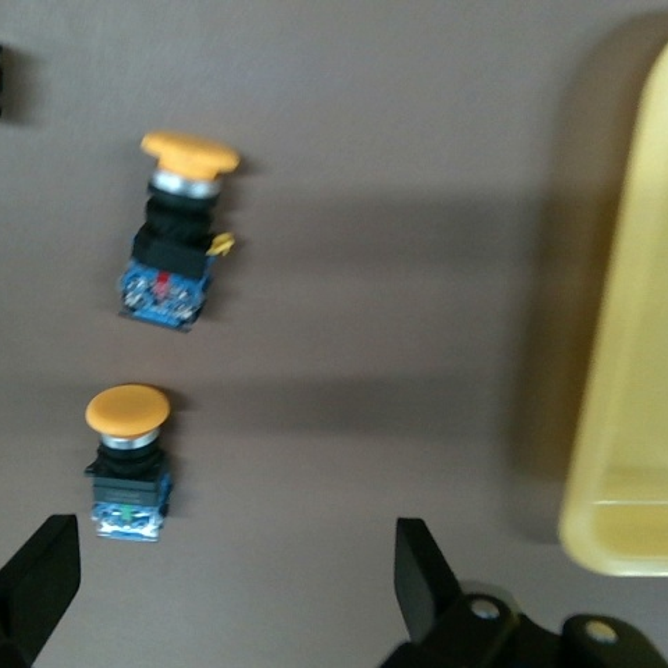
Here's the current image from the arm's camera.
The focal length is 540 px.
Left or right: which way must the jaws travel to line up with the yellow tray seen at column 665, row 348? That's right.
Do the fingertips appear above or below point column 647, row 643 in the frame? In the frame, the fingertips are above point column 647, row 643.
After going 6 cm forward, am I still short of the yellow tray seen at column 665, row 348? yes
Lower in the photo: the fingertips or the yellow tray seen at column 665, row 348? In the photo, the fingertips appear lower than the yellow tray seen at column 665, row 348.
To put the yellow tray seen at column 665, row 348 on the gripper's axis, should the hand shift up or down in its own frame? It's up in the gripper's frame.
